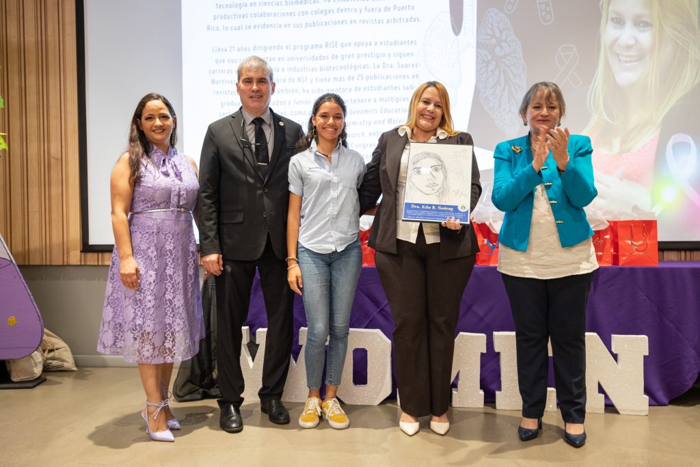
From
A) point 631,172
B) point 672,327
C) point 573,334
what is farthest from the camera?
point 631,172

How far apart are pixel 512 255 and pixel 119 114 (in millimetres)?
3009

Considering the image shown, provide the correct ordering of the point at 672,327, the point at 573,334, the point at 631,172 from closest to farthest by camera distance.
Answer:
the point at 573,334, the point at 672,327, the point at 631,172

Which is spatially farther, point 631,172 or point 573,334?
point 631,172

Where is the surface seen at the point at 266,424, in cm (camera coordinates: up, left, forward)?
(-97, 42, 262)

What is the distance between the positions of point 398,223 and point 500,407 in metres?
1.24

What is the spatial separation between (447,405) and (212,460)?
111 centimetres

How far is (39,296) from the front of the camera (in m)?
3.94

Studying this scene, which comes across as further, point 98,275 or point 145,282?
point 98,275

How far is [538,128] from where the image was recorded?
229 cm

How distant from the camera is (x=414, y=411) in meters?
2.46

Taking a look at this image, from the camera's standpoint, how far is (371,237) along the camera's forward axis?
2496 mm

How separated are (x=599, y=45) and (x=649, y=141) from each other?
2.32 ft

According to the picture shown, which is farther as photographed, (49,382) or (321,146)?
(49,382)

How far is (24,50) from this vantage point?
385 centimetres

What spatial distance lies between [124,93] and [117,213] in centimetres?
185

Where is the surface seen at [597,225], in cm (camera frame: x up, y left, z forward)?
(5, -140, 292)

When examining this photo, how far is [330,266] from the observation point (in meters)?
2.49

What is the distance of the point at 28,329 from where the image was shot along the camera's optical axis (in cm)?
332

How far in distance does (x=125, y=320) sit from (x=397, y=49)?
2434 millimetres

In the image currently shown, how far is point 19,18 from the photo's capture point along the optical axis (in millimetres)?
3844

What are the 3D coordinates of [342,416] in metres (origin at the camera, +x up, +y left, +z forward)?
(-0.91, 0.04, 2.57)

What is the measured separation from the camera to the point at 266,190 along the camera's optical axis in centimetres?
250
